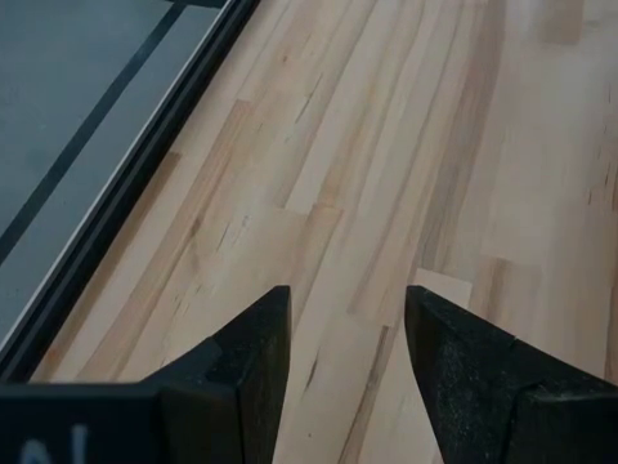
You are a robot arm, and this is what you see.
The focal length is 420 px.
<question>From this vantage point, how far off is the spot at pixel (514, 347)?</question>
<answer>I'd say 7.1 cm.</answer>
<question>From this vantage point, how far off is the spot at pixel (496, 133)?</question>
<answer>I'd say 36.3 cm.</answer>
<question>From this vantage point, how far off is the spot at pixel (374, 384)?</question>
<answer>I'd say 28.5 cm.</answer>
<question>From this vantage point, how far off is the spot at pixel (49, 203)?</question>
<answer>I'd say 147.5 cm.</answer>
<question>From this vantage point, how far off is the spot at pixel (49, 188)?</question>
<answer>I'd say 150.8 cm.</answer>
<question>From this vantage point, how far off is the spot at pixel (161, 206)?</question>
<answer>I'd say 37.5 cm.</answer>
